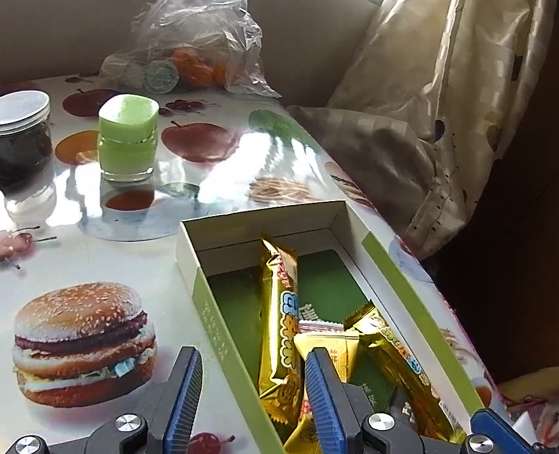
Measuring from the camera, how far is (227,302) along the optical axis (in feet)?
0.74

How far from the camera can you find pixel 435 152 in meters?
0.59

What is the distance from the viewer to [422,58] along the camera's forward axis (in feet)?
2.03

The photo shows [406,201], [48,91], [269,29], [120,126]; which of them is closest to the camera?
[120,126]

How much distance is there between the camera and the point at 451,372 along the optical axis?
0.21m

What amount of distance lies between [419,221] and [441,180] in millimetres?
94

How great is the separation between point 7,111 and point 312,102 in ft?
2.00

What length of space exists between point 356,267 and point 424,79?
0.54 metres

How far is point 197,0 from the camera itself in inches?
13.57

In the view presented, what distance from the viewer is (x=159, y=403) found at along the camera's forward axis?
80 mm

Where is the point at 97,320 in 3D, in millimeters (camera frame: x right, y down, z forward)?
(-114, 56, 187)

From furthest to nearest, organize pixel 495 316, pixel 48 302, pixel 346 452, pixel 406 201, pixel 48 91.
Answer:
pixel 495 316
pixel 406 201
pixel 48 91
pixel 48 302
pixel 346 452

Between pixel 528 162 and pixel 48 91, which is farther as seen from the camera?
pixel 528 162

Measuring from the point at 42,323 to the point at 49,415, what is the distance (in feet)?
0.20

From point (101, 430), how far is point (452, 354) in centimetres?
22.9

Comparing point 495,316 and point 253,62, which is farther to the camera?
point 495,316

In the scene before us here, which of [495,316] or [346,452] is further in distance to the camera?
[495,316]

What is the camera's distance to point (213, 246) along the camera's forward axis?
244 mm

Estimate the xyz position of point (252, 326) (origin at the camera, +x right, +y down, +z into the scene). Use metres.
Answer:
(-0.018, 0.065, 0.219)

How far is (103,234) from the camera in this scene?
0.23 meters

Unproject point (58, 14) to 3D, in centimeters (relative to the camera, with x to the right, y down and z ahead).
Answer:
(-31.2, -33.4, 35.8)

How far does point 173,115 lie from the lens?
1.267 feet

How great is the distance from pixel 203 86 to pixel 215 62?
1.92 inches
